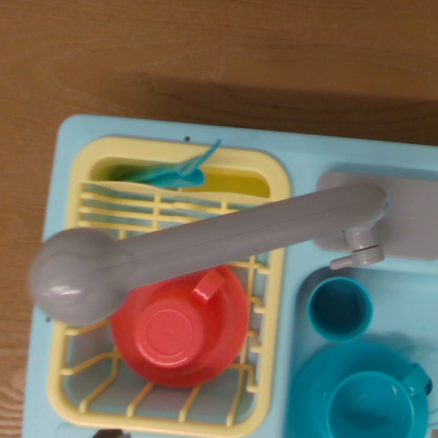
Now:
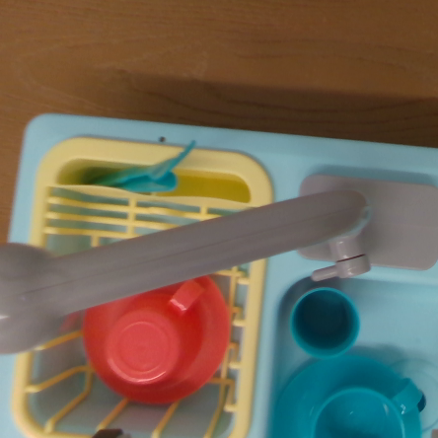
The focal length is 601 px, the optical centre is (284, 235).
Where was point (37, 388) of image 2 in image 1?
[71, 371]
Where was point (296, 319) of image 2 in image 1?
[312, 306]
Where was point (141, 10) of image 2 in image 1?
[162, 16]
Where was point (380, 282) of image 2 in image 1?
[391, 272]
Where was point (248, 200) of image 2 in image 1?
[267, 195]
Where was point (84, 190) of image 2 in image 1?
[114, 186]
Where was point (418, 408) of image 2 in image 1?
[426, 391]
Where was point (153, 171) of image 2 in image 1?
[180, 168]
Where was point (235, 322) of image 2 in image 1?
[255, 309]
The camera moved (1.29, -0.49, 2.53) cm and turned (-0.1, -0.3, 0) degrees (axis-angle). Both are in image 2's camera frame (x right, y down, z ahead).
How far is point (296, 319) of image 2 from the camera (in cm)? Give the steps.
In image 1: (312, 306)
Lens distortion: small
With the camera's turn undone = (312, 306) rotated by (0.1, 0.3, 0) degrees = (315, 305)
Shift in x = 315 - 296 = 19 px
Pixels from centre = 315 - 284 = 31 px
Depth = (focal length · move right - pixels from centre · move ahead) / shift = (601 · 1.29 - 31 · 2.53) / 19 = (775.29 - 78.43) / 19 = 696.86 / 19 = 36.7 cm
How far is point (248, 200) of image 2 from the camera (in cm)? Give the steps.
In image 1: (267, 195)
Lens distortion: small
With the camera's turn undone = (267, 195) rotated by (0.1, 0.3, 0) degrees = (270, 194)
Shift in x = 270 - 248 = 22 px
Pixels from centre = 270 - 284 = -14 px
Depth = (focal length · move right - pixels from centre · move ahead) / shift = (601 · 1.29 - (-14) · 2.53) / 22 = (775.29 - (-35.42)) / 22 = 810.71 / 22 = 36.9 cm
